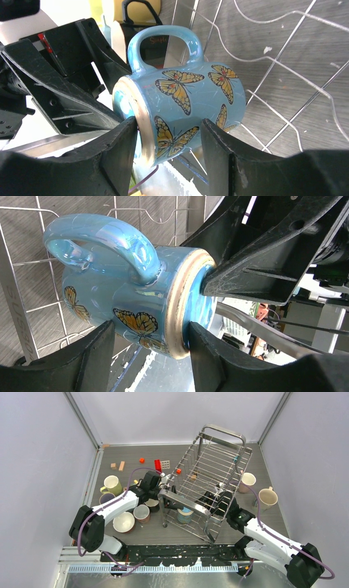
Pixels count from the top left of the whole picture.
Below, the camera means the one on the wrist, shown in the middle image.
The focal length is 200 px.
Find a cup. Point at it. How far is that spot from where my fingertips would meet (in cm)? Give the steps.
Where the fingertips would meet: at (150, 322), depth ≈ 14.9 cm
Cup: at (115, 293), depth ≈ 13.7 cm
Forward = object depth − fingertip depth = 13.7 − 14.9 = -1.2 cm
Right of the fingertips ≈ -2.4 cm
Down from the fingertips ≈ -2.2 cm
Straight-line distance = √(forward² + right² + down²) = √((-1.2)² + (-2.4)² + (-2.2)²) = 3.5 cm
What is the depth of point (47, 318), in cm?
22.6
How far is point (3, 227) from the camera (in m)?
0.17
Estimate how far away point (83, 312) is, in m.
0.16
